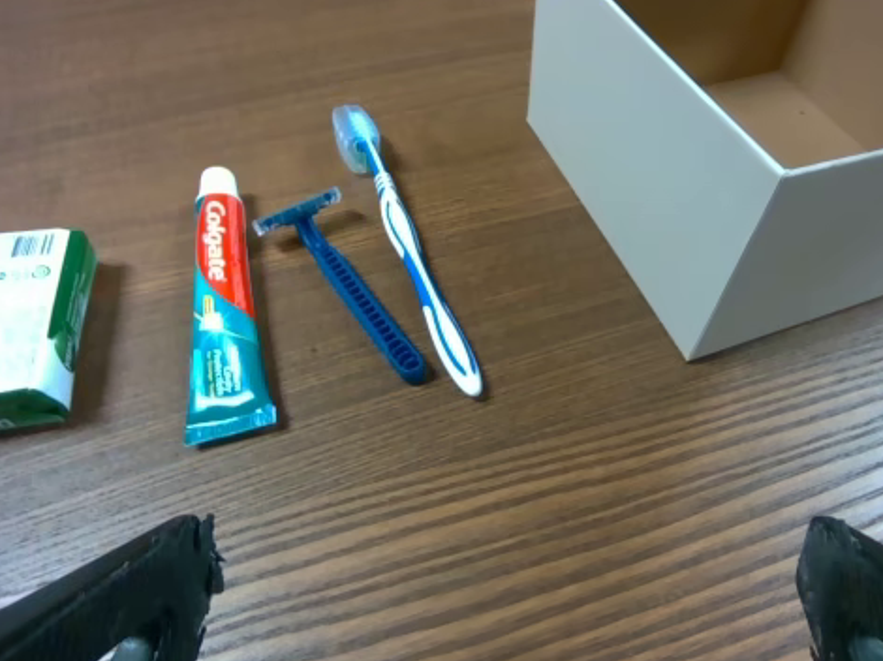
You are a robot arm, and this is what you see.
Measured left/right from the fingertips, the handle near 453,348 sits 23 millimetres to the left.
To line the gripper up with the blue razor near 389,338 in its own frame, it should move 51 millimetres to the left and 44 millimetres down.
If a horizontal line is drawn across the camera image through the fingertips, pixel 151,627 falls below it.
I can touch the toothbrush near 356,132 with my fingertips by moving 80 millimetres to the left, 26 millimetres up and 256 millimetres forward.
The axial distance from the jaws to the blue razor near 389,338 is 157 millimetres.
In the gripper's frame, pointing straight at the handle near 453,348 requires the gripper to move down.
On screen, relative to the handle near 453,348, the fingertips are lower.
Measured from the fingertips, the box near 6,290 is 252 millimetres away.
